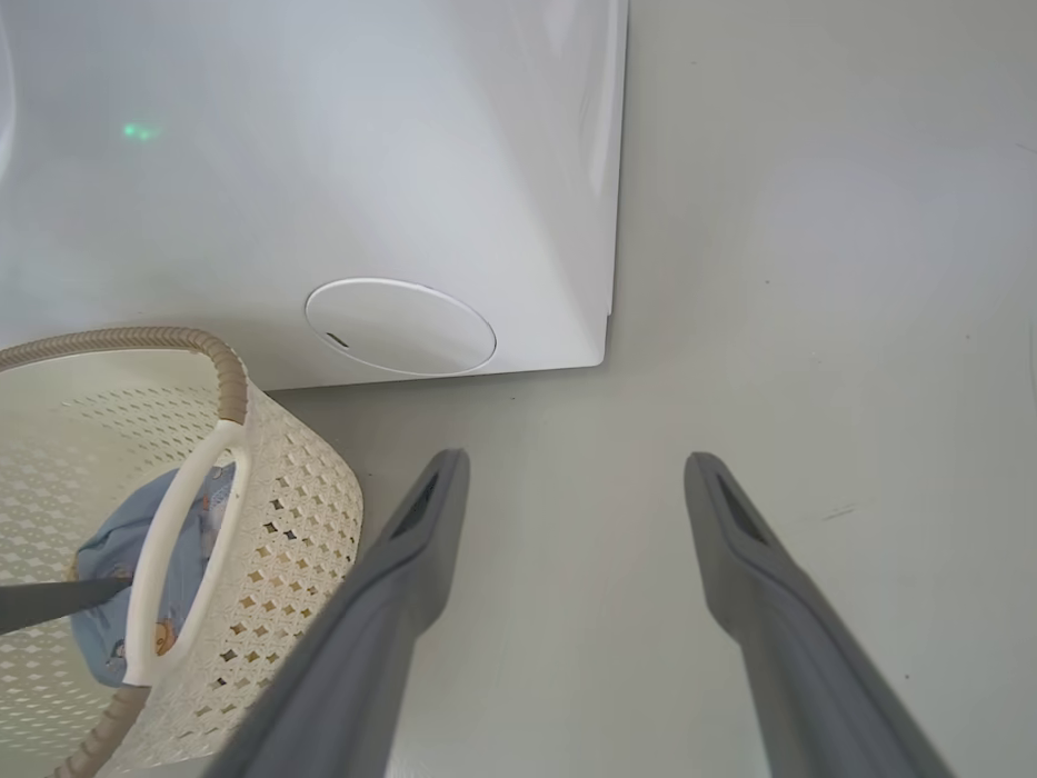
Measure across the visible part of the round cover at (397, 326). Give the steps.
Physical span ≈ 11.0 cm
Edge pixels: (305, 308), (494, 346)
Apparent span = sqrt((494 - 305)^2 + (346 - 308)^2) = 193 px
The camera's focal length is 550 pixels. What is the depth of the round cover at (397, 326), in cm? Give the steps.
Distance = focal length * physical span / apparent span = 550 * 11.0 / 193 = 31.3 cm
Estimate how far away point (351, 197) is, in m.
0.22
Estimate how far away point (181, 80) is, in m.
0.18
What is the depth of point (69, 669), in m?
0.37
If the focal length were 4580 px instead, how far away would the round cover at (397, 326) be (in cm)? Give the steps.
Distance = focal length * physical span / apparent span = 4580 * 11.0 / 193 = 261.0 cm
